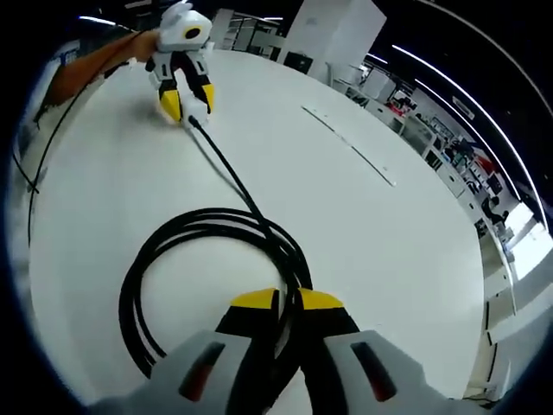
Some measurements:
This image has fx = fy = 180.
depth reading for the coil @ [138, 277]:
9 centimetres
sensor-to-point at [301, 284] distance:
14 centimetres
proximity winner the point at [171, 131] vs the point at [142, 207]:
The point at [142, 207]
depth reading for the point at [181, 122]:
22 centimetres
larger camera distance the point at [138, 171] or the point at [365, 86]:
The point at [365, 86]
